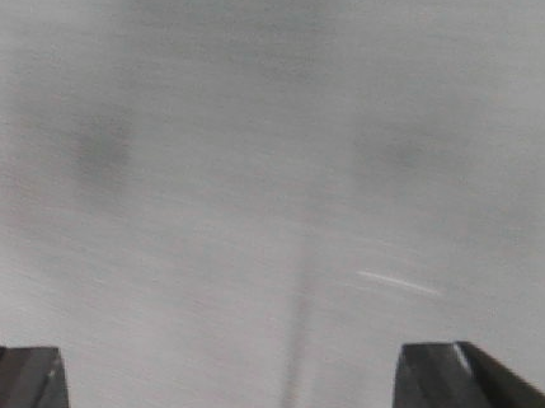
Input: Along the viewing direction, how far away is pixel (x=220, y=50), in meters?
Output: 0.165 meters.
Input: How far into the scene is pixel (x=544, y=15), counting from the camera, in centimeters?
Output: 16.7 centimeters.
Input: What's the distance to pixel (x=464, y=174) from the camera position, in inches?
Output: Approximately 6.9 inches.
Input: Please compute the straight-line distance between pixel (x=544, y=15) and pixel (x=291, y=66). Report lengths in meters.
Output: Roughly 0.064 meters.
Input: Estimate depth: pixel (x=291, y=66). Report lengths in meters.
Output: It's roughly 0.167 meters from the lens.
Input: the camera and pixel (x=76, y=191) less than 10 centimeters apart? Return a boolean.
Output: False
